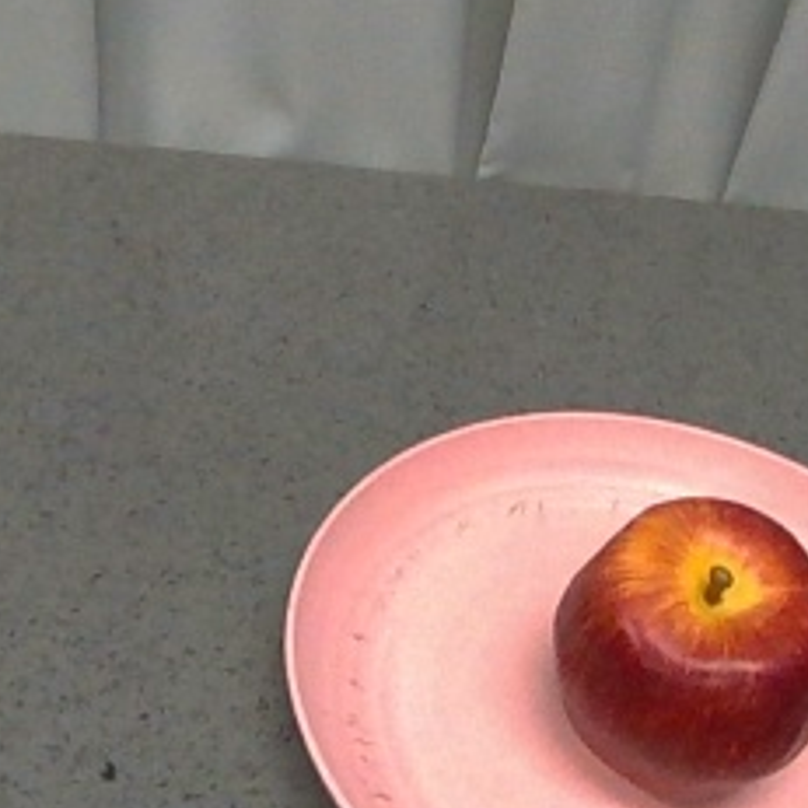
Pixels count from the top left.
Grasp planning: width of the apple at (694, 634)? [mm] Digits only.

83

